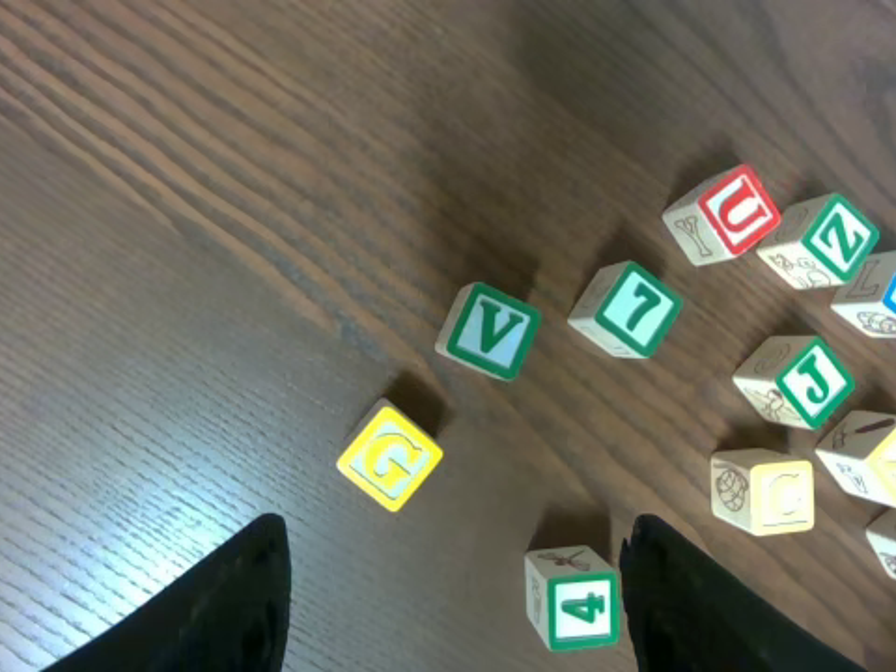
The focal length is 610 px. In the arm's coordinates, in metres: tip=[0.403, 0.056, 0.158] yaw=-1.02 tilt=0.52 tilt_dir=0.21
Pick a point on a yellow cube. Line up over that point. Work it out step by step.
Yellow cube: at (392, 456)
Going straight down, the gripper lands at: (380, 437)
Offset right in the image ≈ 0.004 m
Offset up in the image ≈ -0.007 m
Image right, in the arm's axes = (cos(yaw), sin(yaw)) = (cos(-1.02), sin(-1.02)) = (0.523, -0.852)
Image up, in the arm's axes = (-sin(yaw), cos(yaw)) = (0.852, 0.523)
Move = offset right × image right + offset up × image up = 0.004 × (0.523, -0.852) + (-0.007) × (0.852, 0.523) = (-0.004, -0.007) m
New position = tip + move = (0.403, 0.056) + (-0.004, -0.007) = (0.399, 0.049) m
Length of the move = √((-0.004)² + (-0.007)²) = 0.008 m
Lined up already (within 0.02 m)? 0.008 < 0.02, so yes
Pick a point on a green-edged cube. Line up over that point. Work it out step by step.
Green-edged cube: at (628, 308)
Going straight down, the gripper lands at: (380, 437)
Offset right in the image ≈ 0.098 m
Offset up in the image ≈ 0.050 m
Image right, in the arm's axes = (cos(yaw), sin(yaw)) = (cos(-1.02), sin(-1.02)) = (0.523, -0.852)
Image up, in the arm's axes = (-sin(yaw), cos(yaw)) = (0.852, 0.523)
Move = offset right × image right + offset up × image up = 0.098 × (0.523, -0.852) + 0.050 × (0.852, 0.523) = (0.094, -0.057) m
New position = tip + move = (0.403, 0.056) + (0.094, -0.057) = (0.497, -0.001) m
Length of the move = √(0.094² + (-0.057)²) = 0.110 m
Lined up already (within 0.02 m)? 0.110 ≥ 0.02, so no
